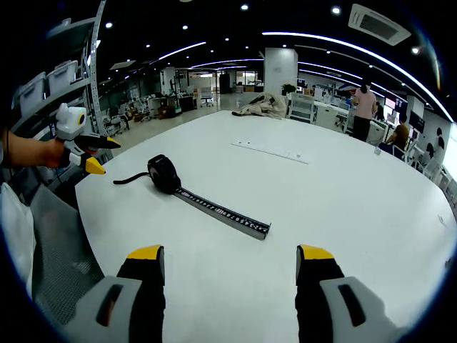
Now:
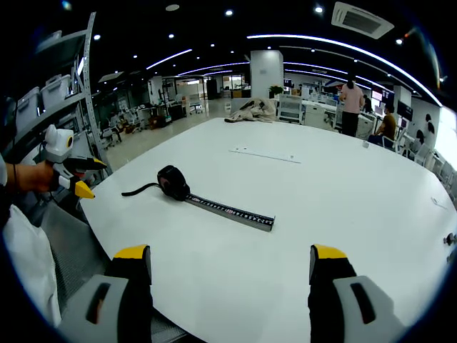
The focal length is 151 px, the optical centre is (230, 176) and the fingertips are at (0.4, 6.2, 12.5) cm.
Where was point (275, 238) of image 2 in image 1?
[269, 247]
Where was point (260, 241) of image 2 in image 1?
[251, 249]
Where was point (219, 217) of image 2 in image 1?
[208, 217]
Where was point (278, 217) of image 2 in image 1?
[274, 225]
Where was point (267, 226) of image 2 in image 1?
[260, 234]
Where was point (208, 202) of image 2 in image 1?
[198, 198]
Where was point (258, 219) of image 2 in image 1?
[250, 224]
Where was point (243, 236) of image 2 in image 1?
[233, 242]
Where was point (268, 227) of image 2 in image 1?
[262, 234]
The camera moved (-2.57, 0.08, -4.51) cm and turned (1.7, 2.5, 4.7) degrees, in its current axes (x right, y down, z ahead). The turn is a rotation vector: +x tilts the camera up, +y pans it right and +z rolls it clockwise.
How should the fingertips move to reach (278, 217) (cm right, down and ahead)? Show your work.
In image 1: (274, 225)
Lens distortion: small
Without the rotation = (274, 225) rotated by (-1.7, -2.5, -4.7) degrees = (271, 226)
Shift in y = 226 − 217 = 9 px, too small to triangulate
Depth ≈ 32.6 cm
Right of the camera ≈ 11.0 cm
Down from the camera ≈ 9.4 cm
Offset = (right, down, depth) − fingertips = (11.0, 9.4, 32.6) − (0.4, 6.2, 12.5) = (10.6, 3.2, 20.1) cm
If I closed now, would that point be between the fingertips? no
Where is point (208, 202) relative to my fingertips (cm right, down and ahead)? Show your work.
In image 1: (198, 198)
Lens distortion: small
Without the rotation = (198, 198) rotated by (-1.7, -2.5, -4.7) degrees = (193, 206)
Shift in x = 193 − 208 = -15 px
Pixels from centre = 193 − 230 = -37 px
Depth = (focal length × move right − pixels from centre × move ahead) / shift = (151 × (-2.57) − (-37) × (-4.51)) / (-15) = (-388.07 − 166.87) / (-15) = -554.94 / (-15) = 37.0 cm
Right of the camera ≈ -5.5 cm
Down from the camera ≈ 6.5 cm
Offset = (right, down, depth) − fingertips = (-5.5, 6.5, 37.0) − (0.4, 6.2, 12.5) = (-5.9, 0.3, 24.5) cm
If I closed now, would that point be between the fingertips? no
